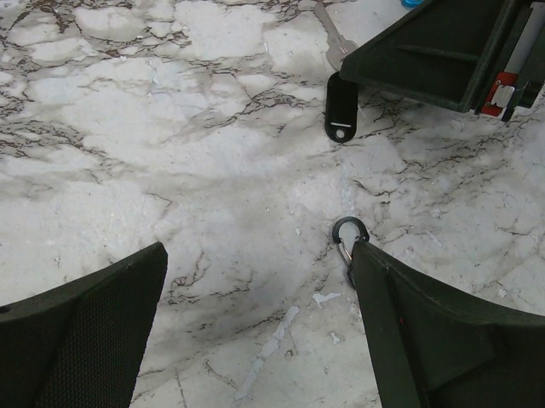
- nearest to cam (the black tag at column 341, row 111|the point at column 104, row 249): The point at column 104, row 249.
- straight-line distance the point at column 375, row 302 to the black tag at column 341, row 111: 143 millimetres.
- spatial distance the point at column 104, row 249 to the point at column 329, row 210: 136 millimetres.
- closest to lens, the point at column 329, row 210 or the point at column 489, row 341: The point at column 489, row 341.
- the point at column 375, row 302 camera range: 118 millimetres.
